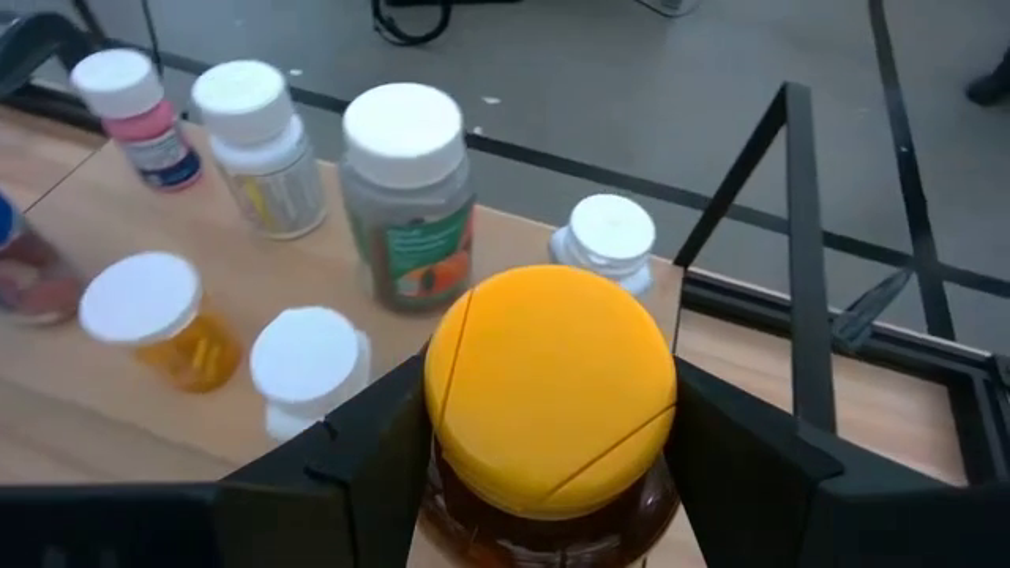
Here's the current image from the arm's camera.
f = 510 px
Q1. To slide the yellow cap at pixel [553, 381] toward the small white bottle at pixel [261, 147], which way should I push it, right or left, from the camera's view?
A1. Left

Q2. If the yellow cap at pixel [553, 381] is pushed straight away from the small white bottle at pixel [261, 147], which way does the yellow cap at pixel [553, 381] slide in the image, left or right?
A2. Right

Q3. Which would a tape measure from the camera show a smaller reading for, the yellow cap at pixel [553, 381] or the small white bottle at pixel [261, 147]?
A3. The yellow cap

